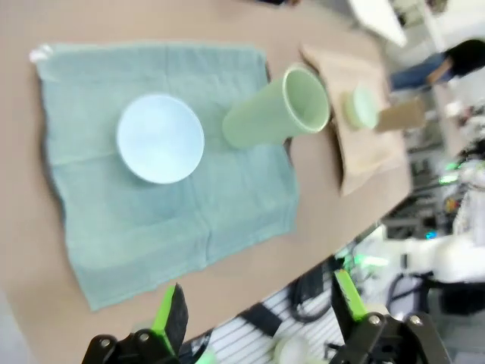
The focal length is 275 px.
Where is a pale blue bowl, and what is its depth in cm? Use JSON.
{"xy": [161, 138], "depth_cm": 35.6}
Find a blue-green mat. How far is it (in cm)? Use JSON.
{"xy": [152, 221], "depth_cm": 37.4}
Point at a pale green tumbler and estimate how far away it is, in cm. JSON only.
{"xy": [277, 114], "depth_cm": 33.8}
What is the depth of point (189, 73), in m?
0.431
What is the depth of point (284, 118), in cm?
33.7
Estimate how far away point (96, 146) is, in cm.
32.7
